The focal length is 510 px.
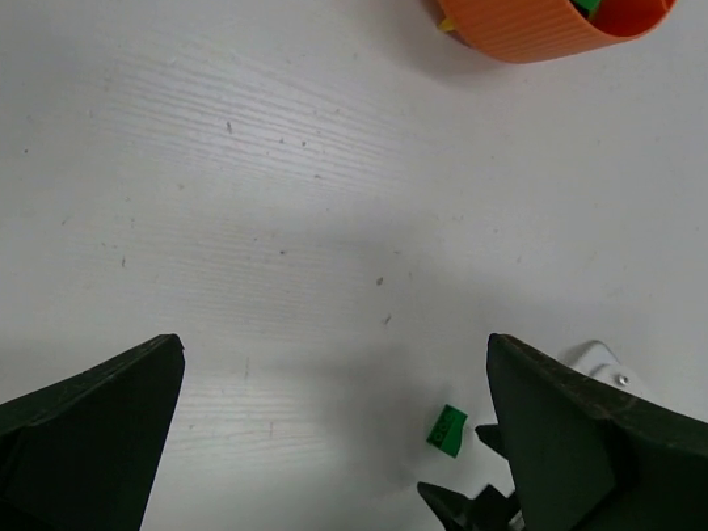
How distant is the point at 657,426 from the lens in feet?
0.256

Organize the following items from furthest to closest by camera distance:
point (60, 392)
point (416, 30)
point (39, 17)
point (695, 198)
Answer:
point (695, 198)
point (416, 30)
point (39, 17)
point (60, 392)

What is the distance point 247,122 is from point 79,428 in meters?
0.211

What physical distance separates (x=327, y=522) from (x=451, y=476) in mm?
109

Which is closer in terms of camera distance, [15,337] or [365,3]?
[15,337]

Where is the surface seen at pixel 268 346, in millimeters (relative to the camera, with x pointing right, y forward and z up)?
(-50, 296, -47)

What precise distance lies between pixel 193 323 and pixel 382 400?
141 mm

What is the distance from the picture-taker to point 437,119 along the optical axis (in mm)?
342

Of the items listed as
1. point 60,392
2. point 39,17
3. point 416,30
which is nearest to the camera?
point 60,392

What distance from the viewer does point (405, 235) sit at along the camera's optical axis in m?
0.338

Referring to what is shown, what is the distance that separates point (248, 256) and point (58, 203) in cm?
9.5

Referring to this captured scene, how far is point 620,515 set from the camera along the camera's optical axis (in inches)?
2.97

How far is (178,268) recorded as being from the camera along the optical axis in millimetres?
265

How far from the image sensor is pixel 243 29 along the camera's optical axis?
0.270 meters

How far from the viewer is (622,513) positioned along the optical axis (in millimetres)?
75

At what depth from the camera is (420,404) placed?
14.25 inches

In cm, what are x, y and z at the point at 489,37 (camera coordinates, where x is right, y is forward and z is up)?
(7.9, 30.2, 13.2)

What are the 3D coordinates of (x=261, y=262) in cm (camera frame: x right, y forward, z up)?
(-5.2, 28.8, 0.1)

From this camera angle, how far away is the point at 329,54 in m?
0.297

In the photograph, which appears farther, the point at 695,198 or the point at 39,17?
the point at 695,198

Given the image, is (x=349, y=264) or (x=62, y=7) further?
(x=349, y=264)

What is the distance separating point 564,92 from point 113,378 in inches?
15.69

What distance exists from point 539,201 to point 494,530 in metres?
0.249
